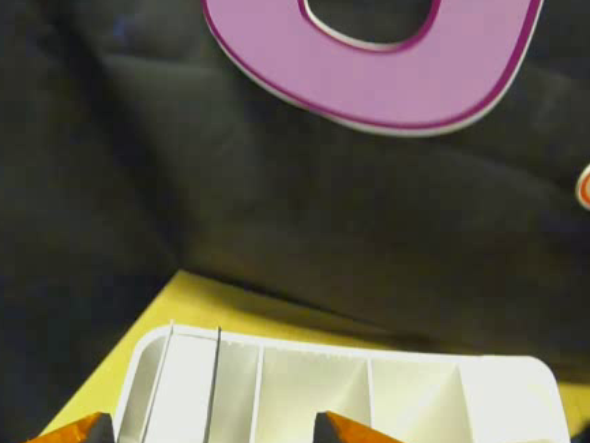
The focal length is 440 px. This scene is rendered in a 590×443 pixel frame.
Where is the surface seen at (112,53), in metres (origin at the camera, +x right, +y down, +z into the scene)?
(-0.148, -0.162, 0.317)

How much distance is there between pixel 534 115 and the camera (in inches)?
12.36

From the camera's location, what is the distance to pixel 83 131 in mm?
365

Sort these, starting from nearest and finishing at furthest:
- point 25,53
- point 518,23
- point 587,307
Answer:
point 518,23 < point 25,53 < point 587,307

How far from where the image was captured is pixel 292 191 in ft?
1.293

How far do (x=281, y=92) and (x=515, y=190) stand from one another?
0.231 m

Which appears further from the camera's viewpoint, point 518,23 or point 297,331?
point 297,331

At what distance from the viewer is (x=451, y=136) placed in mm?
338

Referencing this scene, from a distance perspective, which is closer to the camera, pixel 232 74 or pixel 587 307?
pixel 232 74

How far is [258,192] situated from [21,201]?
24.0 cm

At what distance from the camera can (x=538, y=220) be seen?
381mm

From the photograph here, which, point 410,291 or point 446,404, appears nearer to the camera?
point 446,404

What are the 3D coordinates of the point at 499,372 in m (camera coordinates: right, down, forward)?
(0.167, 0.132, 0.300)

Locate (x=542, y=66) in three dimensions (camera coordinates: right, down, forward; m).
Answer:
(0.203, -0.137, 0.286)

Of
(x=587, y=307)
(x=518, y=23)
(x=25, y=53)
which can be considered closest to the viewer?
(x=518, y=23)

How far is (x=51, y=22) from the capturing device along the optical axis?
29.5 cm

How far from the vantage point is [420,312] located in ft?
1.588

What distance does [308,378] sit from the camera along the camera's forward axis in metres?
0.291

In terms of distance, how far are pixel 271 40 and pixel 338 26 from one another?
5.2 cm

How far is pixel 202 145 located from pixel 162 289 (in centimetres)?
24.1

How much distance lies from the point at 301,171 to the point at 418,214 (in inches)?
4.67

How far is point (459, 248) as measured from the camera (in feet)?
1.365

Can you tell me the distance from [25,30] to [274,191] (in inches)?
11.17
